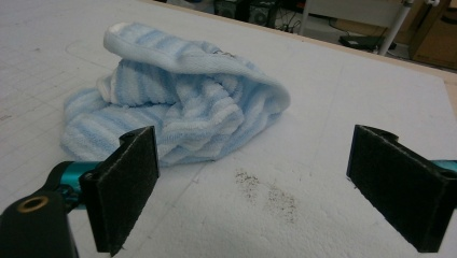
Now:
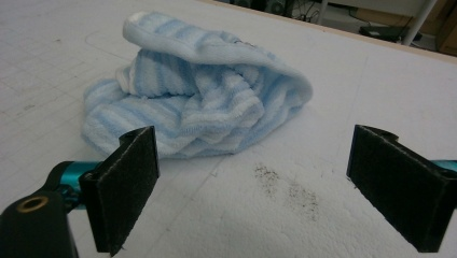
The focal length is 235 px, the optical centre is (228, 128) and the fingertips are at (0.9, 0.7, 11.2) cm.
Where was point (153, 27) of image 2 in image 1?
[134, 38]
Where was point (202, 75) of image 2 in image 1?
[183, 85]
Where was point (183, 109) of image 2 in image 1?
[164, 117]
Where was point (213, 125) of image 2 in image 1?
[194, 132]
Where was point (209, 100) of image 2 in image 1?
[190, 108]
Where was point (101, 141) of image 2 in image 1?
[81, 150]
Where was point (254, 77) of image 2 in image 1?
[234, 86]
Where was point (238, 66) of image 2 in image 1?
[217, 75]
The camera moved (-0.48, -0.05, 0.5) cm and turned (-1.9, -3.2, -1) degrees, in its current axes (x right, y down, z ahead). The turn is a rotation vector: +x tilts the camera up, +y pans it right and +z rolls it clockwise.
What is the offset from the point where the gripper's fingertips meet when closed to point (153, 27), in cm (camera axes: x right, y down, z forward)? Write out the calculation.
In image 1: (134, 38)
Lens distortion: small
Without the rotation = (134, 38) rotated by (1.9, 3.2, 1) degrees = (149, 29)
Parallax in x = 149 - 153 = -4 px, too small to triangulate
Depth ~ 17.5 cm
Right of the camera = (x - centre x) * depth / focal length = (153 - 228) * 17.5 / 235 = -5.6 cm
Down from the camera = (y - centre y) * depth / focal length = (27 - 128) * 17.5 / 235 = -7.5 cm
From the fingertips = (right, down, depth) - fingertips = (-5.6, -7.5, 17.5) - (0.9, 0.7, 11.2) = (-6.5, -8.2, 6.3) cm
If I closed now, would that point be between the fingertips? no
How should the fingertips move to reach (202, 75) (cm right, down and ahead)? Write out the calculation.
In image 1: (183, 85)
Lens distortion: small
Without the rotation = (183, 85) rotated by (1.9, 3.2, 1) degrees = (197, 77)
Parallax in x = 197 - 202 = -5 px, too small to triangulate
Depth ~ 16.7 cm
Right of the camera = (x - centre x) * depth / focal length = (202 - 228) * 16.7 / 235 = -1.8 cm
Down from the camera = (y - centre y) * depth / focal length = (75 - 128) * 16.7 / 235 = -3.8 cm
From the fingertips = (right, down, depth) - fingertips = (-1.8, -3.8, 16.7) - (0.9, 0.7, 11.2) = (-2.7, -4.5, 5.5) cm
If I closed now, would that point be between the fingertips? no
